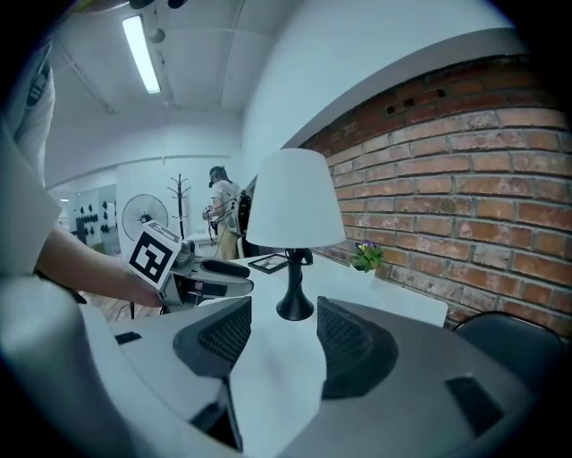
Now find how far the spot at pixel (171,169) is from the lamp at (293,210). Round it.
About 9 ft.
From where this photo was taken, how far away is the spot at pixel (221,175)? Round it.
Maybe 4 ft.
hey which is further back, the spot at pixel (195,183) or the lamp at (293,210)
The spot at pixel (195,183), by depth.
Along the optical axis, what's the offset from the spot at pixel (300,165) to the spot at pixel (171,169)? Round it.
The spot at pixel (171,169) is 5 ft farther back.
Tell me the distance from the camera to the spot at pixel (181,228). Round it.
Roughly 6 ft.
How far is the spot at pixel (300,165) from the spot at pixel (221,175)? Round it.
That's roughly 4 ft.
Could you check if the spot at pixel (194,131) is closer to the camera than 3 ft? Reply YES or NO.
NO
